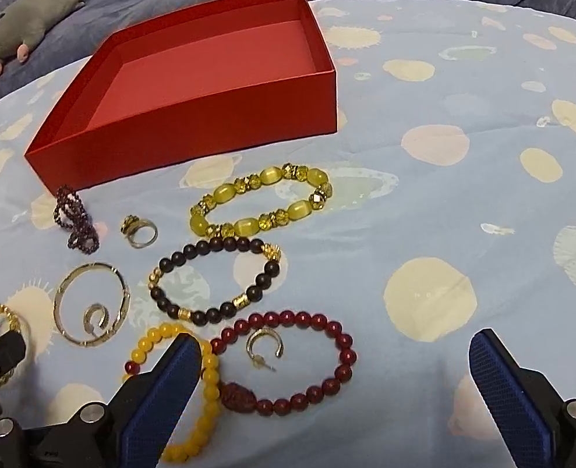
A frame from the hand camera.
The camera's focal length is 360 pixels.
Of pixel (x=109, y=57) and pixel (x=548, y=377), the lower depth value goes to pixel (x=548, y=377).
Judging by eye, pixel (x=551, y=18) is 37.0cm from the camera.
Pixel (x=345, y=272) and pixel (x=109, y=57) are 38.5cm apart.
Pixel (x=68, y=240) appears at a camera distance of 22.8cm.
The real-world distance between pixel (x=493, y=169) and pixel (x=548, y=377) is approximately 13.7cm.
The nearer to the camera, of pixel (x=493, y=169) and pixel (x=174, y=383), is pixel (x=174, y=383).
